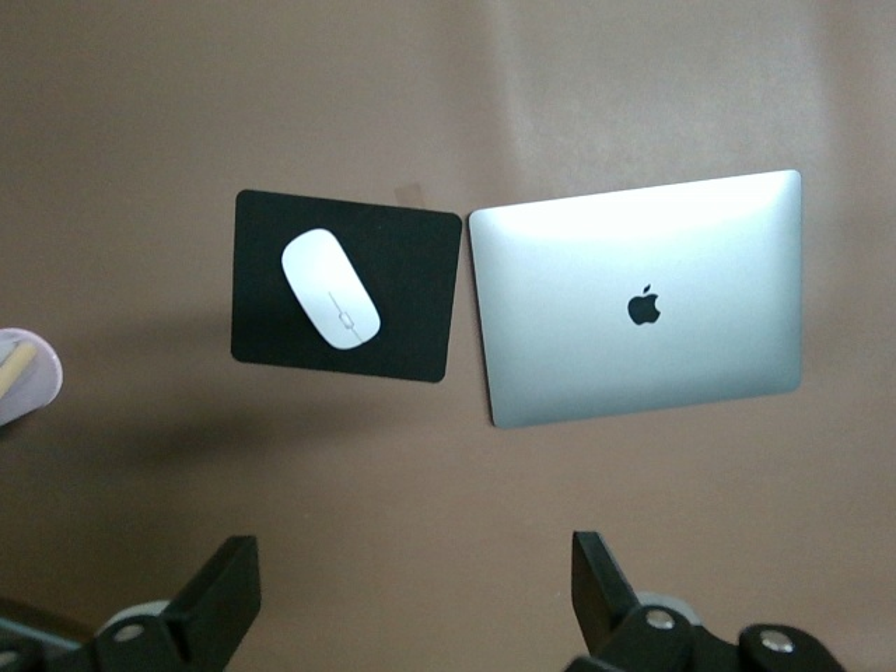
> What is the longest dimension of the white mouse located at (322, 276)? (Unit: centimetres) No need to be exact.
11
